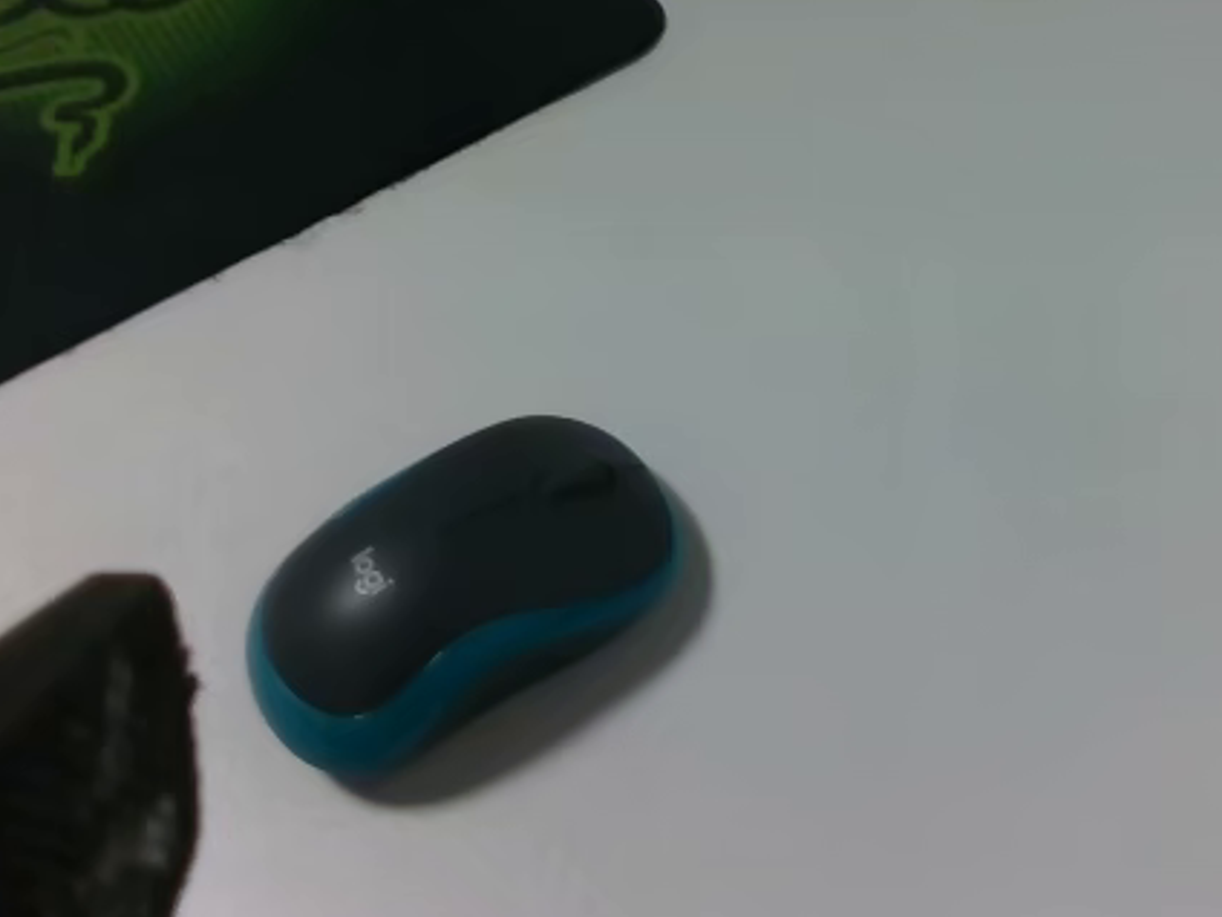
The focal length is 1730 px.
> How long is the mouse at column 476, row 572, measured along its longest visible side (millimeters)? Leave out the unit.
97
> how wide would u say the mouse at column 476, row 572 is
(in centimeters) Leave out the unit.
5.5
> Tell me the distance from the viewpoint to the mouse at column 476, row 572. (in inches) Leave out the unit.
14.7
